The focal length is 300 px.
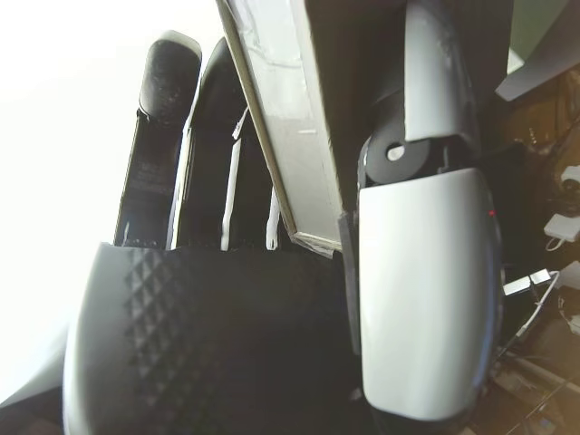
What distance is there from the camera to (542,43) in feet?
1.774

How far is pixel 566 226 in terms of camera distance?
0.826 m

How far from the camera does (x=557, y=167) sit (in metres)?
0.830

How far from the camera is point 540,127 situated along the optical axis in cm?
98.5

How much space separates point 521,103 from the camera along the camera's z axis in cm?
105.6

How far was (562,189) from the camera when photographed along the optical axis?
795 mm

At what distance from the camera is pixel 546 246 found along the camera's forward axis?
90.7cm

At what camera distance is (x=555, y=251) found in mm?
898

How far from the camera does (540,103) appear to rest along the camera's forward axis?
3.227 feet
